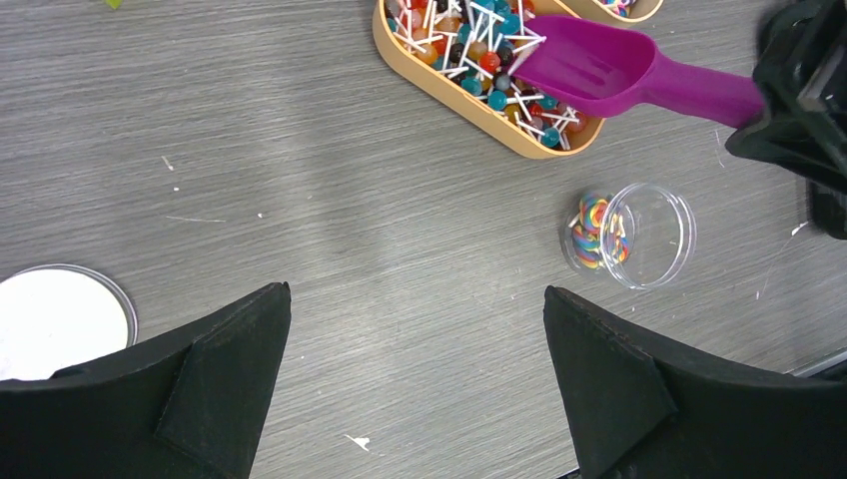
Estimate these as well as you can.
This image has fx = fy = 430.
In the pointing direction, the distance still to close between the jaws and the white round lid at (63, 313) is 5.4cm.
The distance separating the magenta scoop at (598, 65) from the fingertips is 24.0cm.
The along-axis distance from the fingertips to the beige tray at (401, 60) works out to 20.7cm.
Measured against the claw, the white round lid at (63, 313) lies left.
